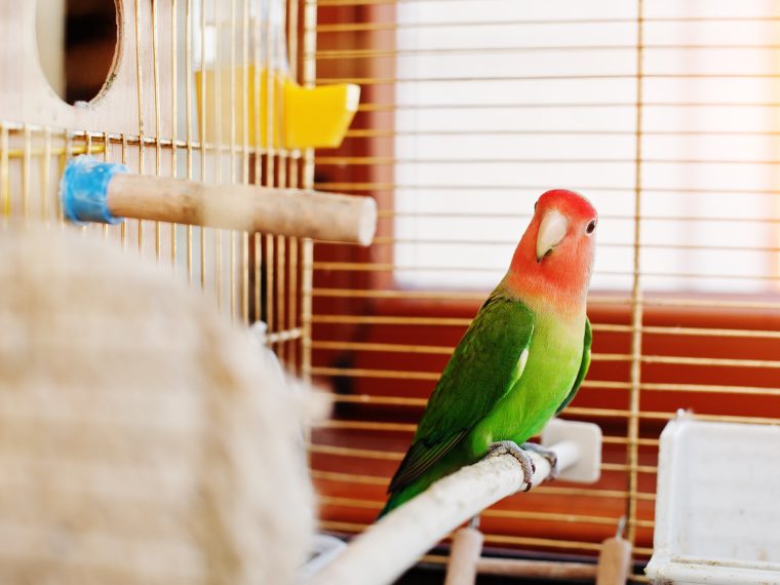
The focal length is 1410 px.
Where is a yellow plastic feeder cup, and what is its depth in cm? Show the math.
Location: (318, 114)
Edge pixels: (284, 131), (360, 92)
Size in the image = sqrt((360 - 284)**2 + (131 - 92)**2) = 85 px
Physical size ~ 3.5 cm
Depth = focal length * physical size / size in the image = 1410 * 3.5 / 85 = 58.1 cm
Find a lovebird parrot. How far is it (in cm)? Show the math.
Location: (512, 355)
Edge pixels: (380, 515), (592, 207)
Size in the image = sqrt((592 - 380)**2 + (515 - 207)**2) = 374 px
Physical size ~ 13.9 cm
Depth = focal length * physical size / size in the image = 1410 * 13.9 / 374 = 52.4 cm
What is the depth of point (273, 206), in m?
0.368
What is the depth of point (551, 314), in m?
0.523
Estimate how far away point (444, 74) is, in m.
0.657
